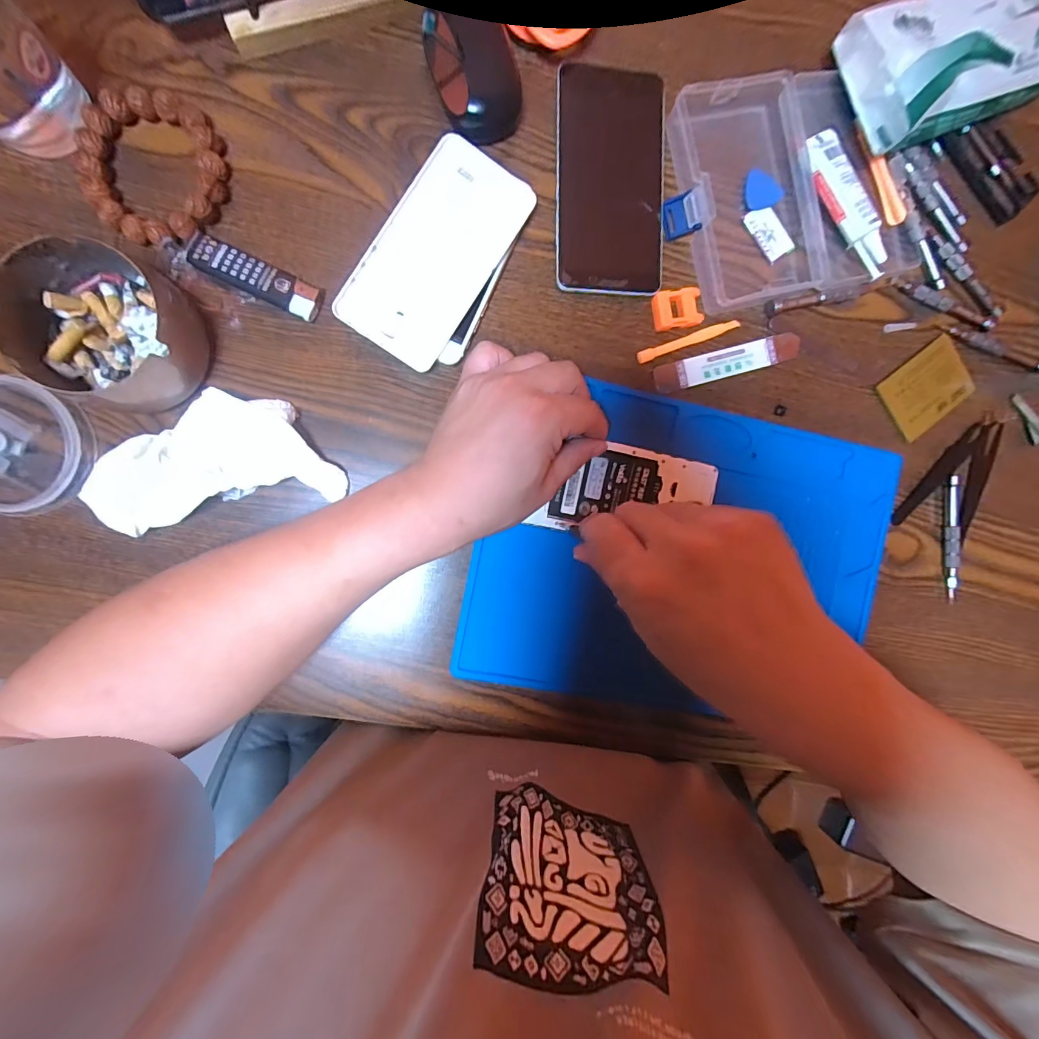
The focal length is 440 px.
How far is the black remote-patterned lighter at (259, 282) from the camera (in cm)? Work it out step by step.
Opposite edges: (184, 245), (319, 308)
Actual size ≈ 9.6 cm
Apparent size = √((319 - 184)² + (308 - 245)²) = 149 px
Distance from the camera = focal length · actual size / apparent size = 440 · 9.6 / 149 = 28.3 cm
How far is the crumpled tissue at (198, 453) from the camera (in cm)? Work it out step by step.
Opposite edges: (91, 512), (340, 466)
Actual size ≈ 16.3 cm
Apparent size = √((340 - 91)² + (512 - 466)²) = 253 px
Distance from the camera = focal length · actual size / apparent size = 440 · 16.3 / 253 = 28.3 cm
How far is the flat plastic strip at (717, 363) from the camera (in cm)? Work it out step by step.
Opposite edges: (653, 382), (799, 343)
Actual size ≈ 11.4 cm
Apparent size = √((799 - 653)² + (382 - 343)²) = 151 px
Distance from the camera = focal length · actual size / apparent size = 440 · 11.4 / 151 = 33.2 cm
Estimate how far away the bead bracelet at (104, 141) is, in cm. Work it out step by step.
Opposite edges: (153, 88), (153, 246)
Actual size ≈ 9.7 cm
Apparent size = 246 - 88 = 158 px
Distance from the camera = focal length · actual size / apparent size = 440 · 9.7 / 158 = 27.0 cm
